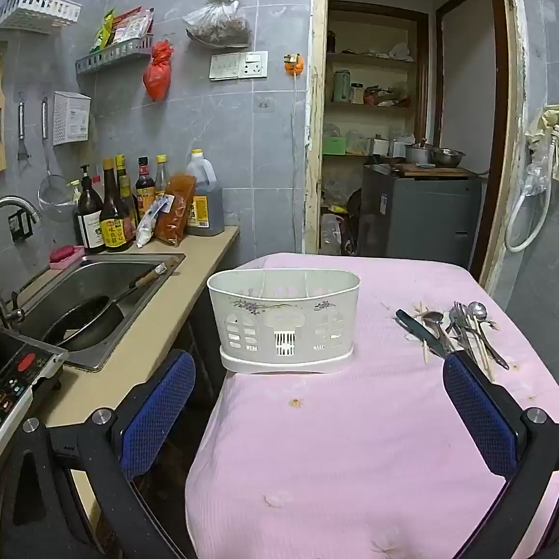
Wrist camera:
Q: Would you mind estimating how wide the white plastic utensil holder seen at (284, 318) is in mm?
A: about 177 mm
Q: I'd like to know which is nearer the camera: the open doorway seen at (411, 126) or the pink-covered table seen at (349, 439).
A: the pink-covered table
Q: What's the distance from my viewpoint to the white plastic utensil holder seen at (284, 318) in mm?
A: about 340 mm
